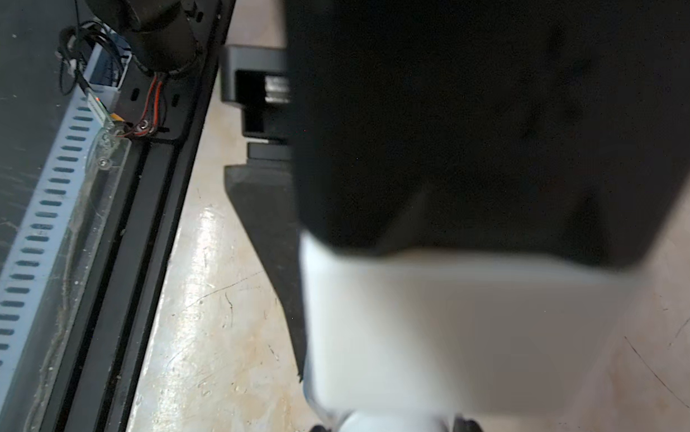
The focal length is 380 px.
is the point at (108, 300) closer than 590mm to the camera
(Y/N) Y
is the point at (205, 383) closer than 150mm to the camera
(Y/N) N
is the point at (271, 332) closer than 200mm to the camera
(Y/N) N
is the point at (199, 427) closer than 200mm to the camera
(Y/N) N
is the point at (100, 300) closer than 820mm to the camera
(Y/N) Y
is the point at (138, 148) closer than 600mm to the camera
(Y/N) Y
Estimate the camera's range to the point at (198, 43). It's roughly 442mm from the lens.
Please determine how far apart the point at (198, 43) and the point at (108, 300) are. Estimated: 264mm.
